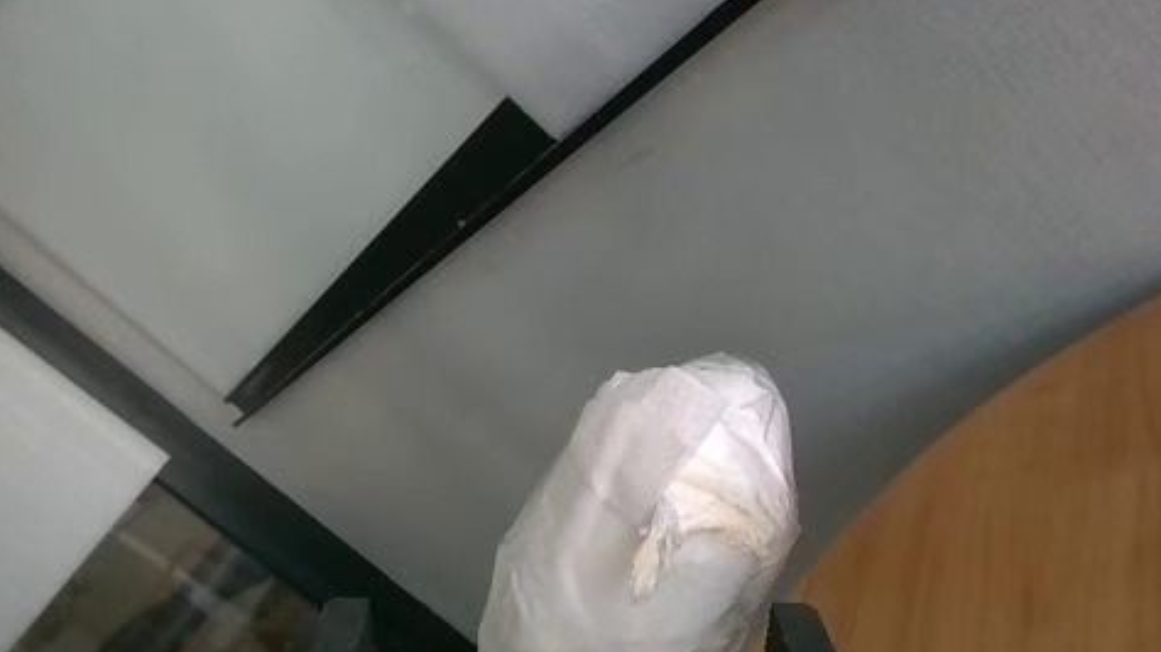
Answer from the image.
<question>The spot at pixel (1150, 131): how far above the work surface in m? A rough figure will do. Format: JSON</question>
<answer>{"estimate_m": 0.07}</answer>
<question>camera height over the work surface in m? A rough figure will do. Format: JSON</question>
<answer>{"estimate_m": 0.31}</answer>
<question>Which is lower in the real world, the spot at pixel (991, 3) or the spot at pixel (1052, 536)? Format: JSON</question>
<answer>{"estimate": "spot at pixel (1052, 536)"}</answer>
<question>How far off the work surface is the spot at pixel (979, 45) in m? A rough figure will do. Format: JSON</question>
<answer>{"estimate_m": 0.15}</answer>
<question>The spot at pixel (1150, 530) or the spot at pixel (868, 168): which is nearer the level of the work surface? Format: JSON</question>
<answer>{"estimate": "spot at pixel (1150, 530)"}</answer>
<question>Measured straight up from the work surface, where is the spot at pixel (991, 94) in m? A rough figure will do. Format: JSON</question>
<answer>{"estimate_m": 0.13}</answer>
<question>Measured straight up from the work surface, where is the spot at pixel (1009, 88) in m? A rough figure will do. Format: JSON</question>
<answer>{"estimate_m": 0.12}</answer>
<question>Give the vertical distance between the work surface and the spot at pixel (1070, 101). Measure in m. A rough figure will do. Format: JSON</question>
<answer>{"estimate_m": 0.10}</answer>
